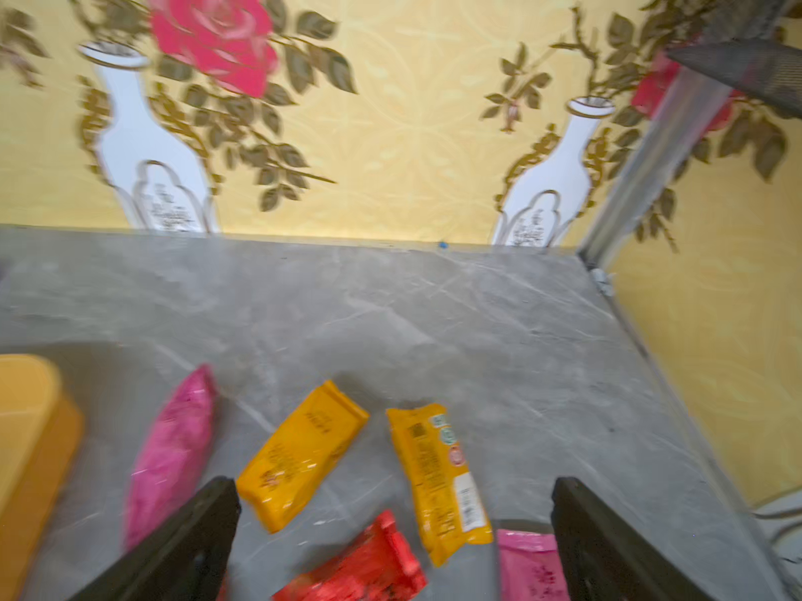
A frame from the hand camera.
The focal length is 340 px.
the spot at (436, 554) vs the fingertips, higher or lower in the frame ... lower
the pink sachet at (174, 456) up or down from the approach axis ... down
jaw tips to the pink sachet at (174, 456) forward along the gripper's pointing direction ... 11.8 cm
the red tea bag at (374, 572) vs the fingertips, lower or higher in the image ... lower
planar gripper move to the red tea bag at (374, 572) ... 1.1 cm to the left, 17.5 cm down
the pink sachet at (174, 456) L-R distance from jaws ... 16.5 cm to the left
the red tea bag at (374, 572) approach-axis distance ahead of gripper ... 7.0 cm
